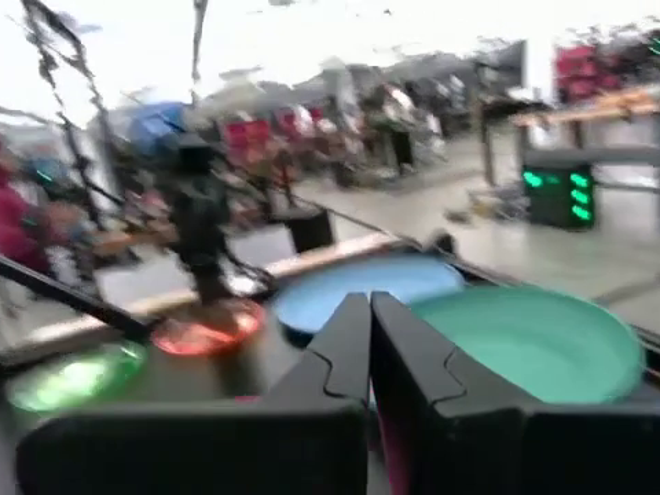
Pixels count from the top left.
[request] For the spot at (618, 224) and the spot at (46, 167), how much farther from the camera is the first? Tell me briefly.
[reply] By about 0.52 m.
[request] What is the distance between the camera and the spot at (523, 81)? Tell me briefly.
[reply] I'd say 4.26 m.
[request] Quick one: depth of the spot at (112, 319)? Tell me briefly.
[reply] About 0.73 m.
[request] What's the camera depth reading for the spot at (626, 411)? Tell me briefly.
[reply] 0.04 m.
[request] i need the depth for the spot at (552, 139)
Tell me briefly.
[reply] Its depth is about 3.91 m.
